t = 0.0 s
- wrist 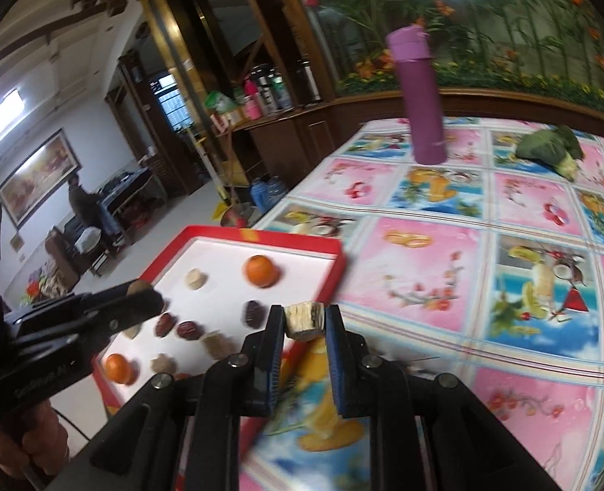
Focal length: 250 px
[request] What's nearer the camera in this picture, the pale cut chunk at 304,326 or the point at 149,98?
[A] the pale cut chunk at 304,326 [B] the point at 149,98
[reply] A
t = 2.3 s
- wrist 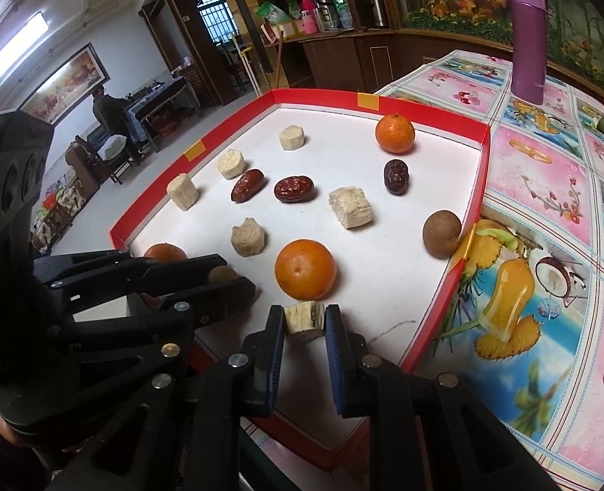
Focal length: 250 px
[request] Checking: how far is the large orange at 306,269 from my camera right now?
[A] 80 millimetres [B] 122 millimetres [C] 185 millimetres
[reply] B
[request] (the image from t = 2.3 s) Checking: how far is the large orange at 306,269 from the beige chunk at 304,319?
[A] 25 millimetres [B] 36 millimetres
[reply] A
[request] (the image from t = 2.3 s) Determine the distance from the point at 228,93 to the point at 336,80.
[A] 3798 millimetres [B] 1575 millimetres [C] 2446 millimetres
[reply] C
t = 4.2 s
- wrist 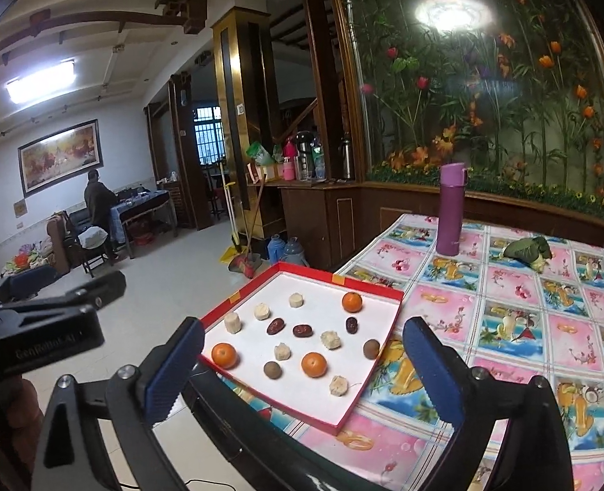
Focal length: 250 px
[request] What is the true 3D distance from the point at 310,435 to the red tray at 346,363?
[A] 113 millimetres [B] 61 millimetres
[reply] A
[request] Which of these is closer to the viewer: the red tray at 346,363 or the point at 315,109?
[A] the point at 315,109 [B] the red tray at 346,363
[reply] B
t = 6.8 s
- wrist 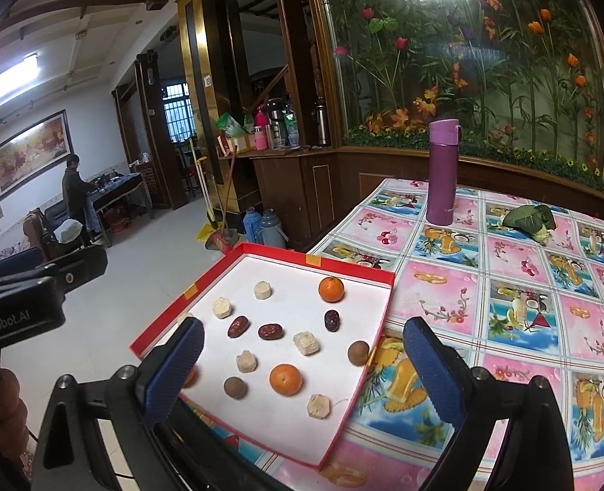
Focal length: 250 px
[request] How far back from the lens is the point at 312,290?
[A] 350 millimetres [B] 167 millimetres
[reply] A
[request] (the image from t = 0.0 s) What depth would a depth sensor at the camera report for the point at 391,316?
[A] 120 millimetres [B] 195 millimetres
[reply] B
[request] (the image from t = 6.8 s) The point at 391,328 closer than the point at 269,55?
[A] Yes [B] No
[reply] A
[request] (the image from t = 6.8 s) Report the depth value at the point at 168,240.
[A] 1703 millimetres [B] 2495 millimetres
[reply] B
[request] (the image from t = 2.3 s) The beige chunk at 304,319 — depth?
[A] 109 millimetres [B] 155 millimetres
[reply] A
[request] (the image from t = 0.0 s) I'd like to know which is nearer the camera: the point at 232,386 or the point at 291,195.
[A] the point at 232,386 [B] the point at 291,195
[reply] A
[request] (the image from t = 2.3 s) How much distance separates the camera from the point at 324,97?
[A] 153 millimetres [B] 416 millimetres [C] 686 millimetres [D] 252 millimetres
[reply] D
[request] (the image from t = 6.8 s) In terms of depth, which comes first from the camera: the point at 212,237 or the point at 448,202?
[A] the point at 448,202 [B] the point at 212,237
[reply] A
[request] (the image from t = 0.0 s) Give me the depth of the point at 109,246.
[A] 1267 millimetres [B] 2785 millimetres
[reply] B
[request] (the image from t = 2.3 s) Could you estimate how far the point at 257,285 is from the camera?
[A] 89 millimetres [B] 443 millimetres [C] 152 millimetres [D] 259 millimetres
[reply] C
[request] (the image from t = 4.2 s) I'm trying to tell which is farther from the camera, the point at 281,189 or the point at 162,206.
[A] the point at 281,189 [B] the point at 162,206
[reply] B
